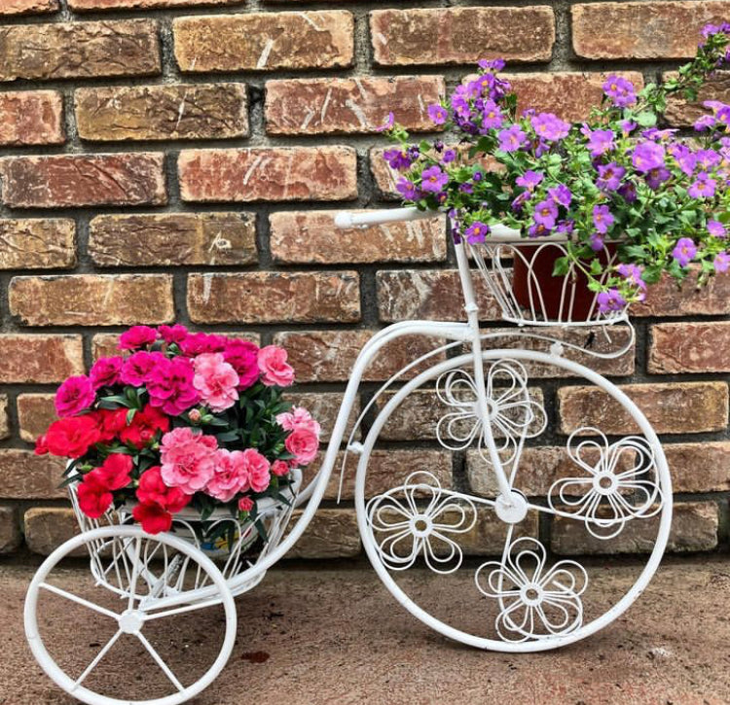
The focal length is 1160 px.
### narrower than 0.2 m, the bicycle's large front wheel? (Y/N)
N

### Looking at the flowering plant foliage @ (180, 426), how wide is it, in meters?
about 0.26 m

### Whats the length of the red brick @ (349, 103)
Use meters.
about 0.19 m

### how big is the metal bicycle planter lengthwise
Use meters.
about 0.71 m

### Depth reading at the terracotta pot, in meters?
about 1.08 m

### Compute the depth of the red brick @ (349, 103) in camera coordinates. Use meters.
about 1.27 m

